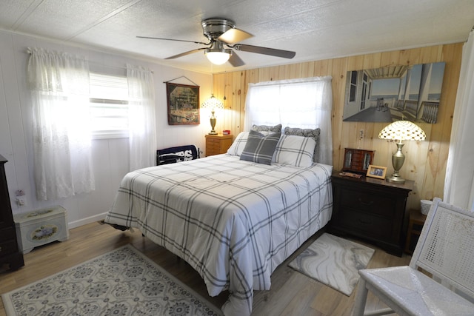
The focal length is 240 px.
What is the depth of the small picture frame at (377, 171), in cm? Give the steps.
Edges: (367, 170), (386, 173)
True size: about 22.3 cm
Apparent size = sqrt((386 - 367)^2 + (173 - 170)^2) = 19 px
Depth = focal length * true size / apparent size = 240 * 22.3 / 19 = 281.7 cm
